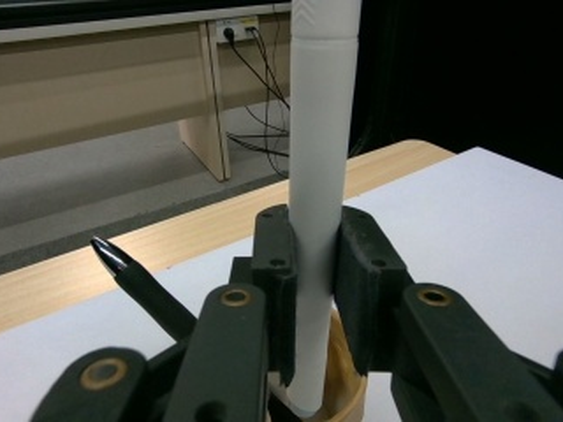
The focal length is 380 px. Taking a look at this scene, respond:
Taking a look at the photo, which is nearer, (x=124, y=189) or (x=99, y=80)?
(x=99, y=80)

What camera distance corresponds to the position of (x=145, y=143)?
7.440 feet

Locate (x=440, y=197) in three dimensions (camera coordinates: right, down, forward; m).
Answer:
(0.164, -0.014, 0.393)

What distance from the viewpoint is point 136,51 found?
4.509 ft

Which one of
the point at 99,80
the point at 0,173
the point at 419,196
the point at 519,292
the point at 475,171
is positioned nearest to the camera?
the point at 519,292

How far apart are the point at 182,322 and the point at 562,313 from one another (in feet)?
0.870

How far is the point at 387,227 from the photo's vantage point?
35.3 centimetres

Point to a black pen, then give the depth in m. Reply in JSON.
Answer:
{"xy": [138, 283], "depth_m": 0.143}

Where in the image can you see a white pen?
[317, 176]

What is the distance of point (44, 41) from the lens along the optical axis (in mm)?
1232

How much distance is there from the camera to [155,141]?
2297 mm

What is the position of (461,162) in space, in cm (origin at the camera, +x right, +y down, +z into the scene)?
(21.4, -5.8, 45.4)

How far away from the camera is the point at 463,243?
33.1 centimetres

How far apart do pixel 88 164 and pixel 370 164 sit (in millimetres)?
1959

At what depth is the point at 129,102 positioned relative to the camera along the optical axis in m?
1.448

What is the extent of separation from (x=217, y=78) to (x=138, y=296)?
5.015ft

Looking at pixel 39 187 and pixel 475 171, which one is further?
pixel 39 187

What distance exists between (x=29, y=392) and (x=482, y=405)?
264 mm

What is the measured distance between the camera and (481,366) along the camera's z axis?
0.052 meters
